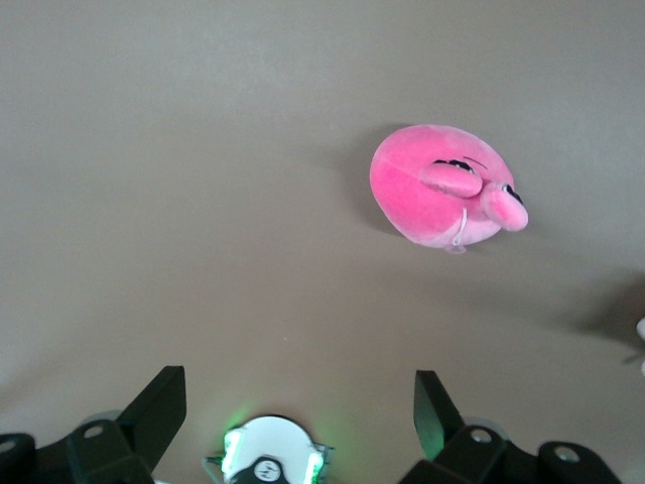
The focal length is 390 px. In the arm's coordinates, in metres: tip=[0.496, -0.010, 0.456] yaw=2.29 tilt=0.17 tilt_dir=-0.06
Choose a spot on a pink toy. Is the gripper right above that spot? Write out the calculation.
Pink toy: at (442, 187)
Spot straight below the gripper: (353, 225)
Gap right in the image ≈ 0.100 m
Gap up in the image ≈ 0.069 m
Image right, in the arm's axes = (cos(yaw), sin(yaw)) = (cos(2.29), sin(2.29)) = (-0.659, 0.752)
Image up, in the arm's axes = (-sin(yaw), cos(yaw)) = (-0.752, -0.659)
Move = gap right × image right + gap up × image up = 0.100 × (-0.659, 0.752) + 0.069 × (-0.752, -0.659) = (-0.118, 0.030) m
Target = tip + move = (0.496, -0.010) + (-0.118, 0.030) = (0.378, 0.020) m
Distance to move = √((-0.118)² + 0.030²) = 0.122 m
Lined up (within 0.02 m)? 0.122 ≥ 0.02, so no
